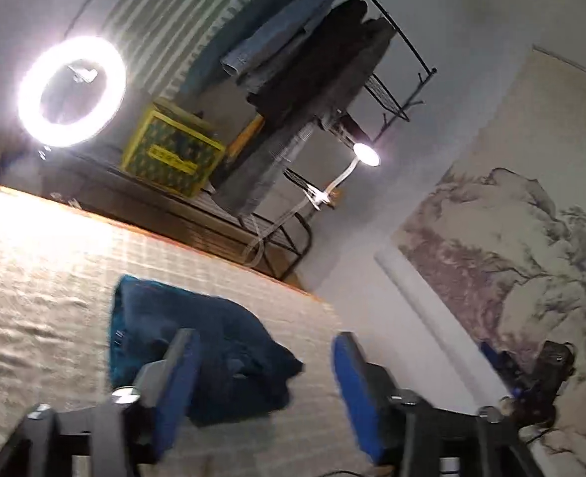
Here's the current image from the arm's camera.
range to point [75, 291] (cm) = 43
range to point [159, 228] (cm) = 133
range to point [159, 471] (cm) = 29
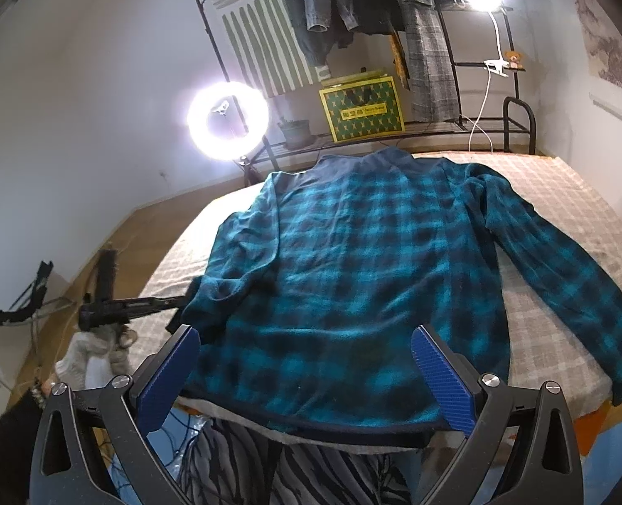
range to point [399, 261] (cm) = 36
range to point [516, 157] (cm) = 51
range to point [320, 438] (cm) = 20
